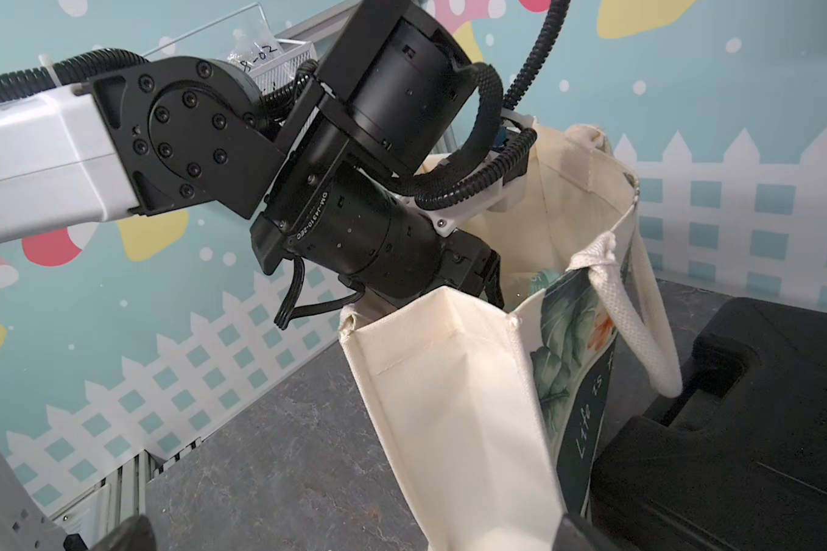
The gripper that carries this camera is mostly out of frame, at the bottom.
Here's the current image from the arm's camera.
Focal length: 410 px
sideways offset of the bag at column 464, row 428 from fingertips (cm) = right by 7
TCP lateral offset to the flat black case at column 793, row 466 (cm) = right by 28
forward fingertip travel left to the flat black case at column 793, row 466 (cm) = 13
TCP advance needed to reach the bag at column 464, row 428 (cm) = 14
